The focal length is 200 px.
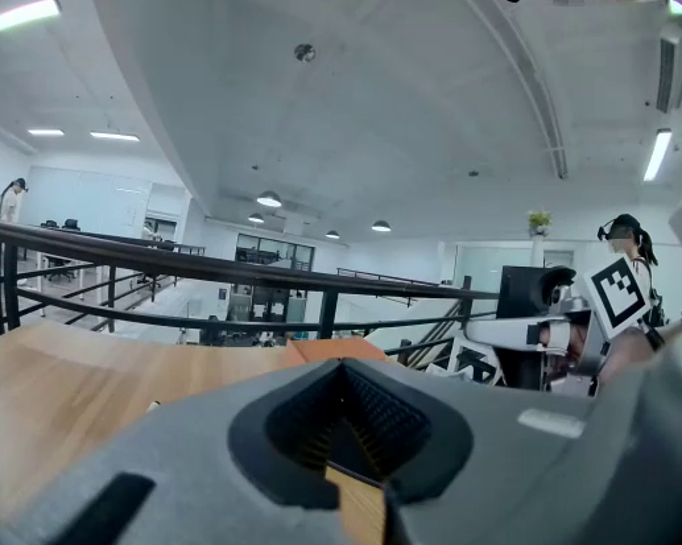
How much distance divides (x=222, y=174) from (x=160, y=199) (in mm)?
1683

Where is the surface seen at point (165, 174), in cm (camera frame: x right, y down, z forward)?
(-414.4, -226.6, 345.7)

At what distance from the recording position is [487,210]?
403.4 cm

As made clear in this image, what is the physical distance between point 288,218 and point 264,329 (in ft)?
20.229

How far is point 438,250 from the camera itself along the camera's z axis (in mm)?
5425

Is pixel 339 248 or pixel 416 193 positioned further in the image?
pixel 339 248

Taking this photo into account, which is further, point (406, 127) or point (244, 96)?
point (406, 127)

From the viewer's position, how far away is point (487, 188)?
3.786 meters

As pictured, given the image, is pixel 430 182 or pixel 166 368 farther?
pixel 430 182

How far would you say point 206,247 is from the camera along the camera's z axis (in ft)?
19.208

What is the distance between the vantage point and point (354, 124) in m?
2.844

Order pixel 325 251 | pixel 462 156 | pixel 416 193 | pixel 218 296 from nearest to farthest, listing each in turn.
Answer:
pixel 462 156 < pixel 416 193 < pixel 218 296 < pixel 325 251

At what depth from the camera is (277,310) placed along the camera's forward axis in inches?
303.13

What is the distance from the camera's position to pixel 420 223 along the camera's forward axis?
536.6cm

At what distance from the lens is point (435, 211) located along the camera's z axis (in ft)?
16.109

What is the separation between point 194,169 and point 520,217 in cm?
674.0

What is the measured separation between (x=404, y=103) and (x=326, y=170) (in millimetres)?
2371

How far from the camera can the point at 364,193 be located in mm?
5209

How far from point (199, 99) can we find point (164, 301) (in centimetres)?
290.8

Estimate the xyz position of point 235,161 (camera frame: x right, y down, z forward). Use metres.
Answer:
(-2.443, -2.554, 3.894)

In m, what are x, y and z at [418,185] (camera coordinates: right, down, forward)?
(1.910, -2.114, 4.439)

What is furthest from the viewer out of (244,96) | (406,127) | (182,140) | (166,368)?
(406,127)

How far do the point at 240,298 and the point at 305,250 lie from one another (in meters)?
2.984
